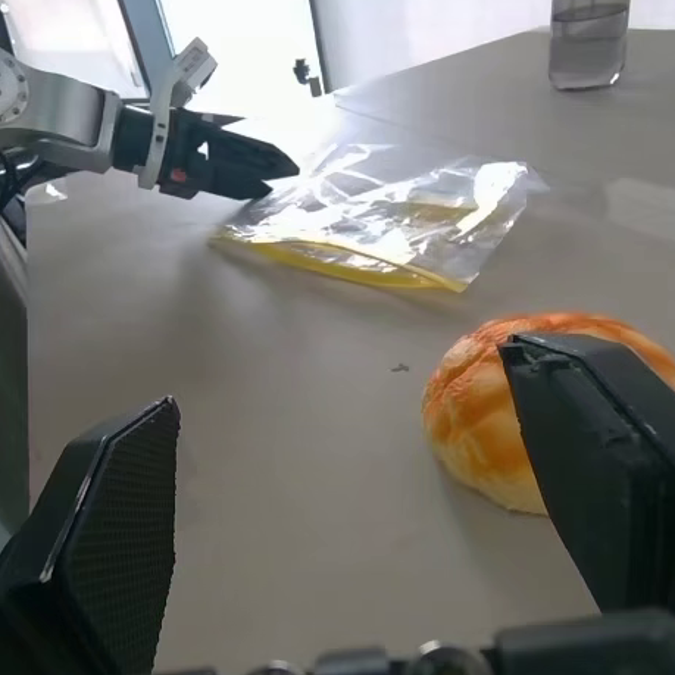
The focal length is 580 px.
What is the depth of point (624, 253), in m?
0.322
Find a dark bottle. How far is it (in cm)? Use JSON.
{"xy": [588, 38], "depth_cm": 53.1}
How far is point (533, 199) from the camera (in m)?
0.394
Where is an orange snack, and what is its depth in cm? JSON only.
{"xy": [477, 416], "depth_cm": 21.0}
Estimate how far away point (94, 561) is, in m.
0.067
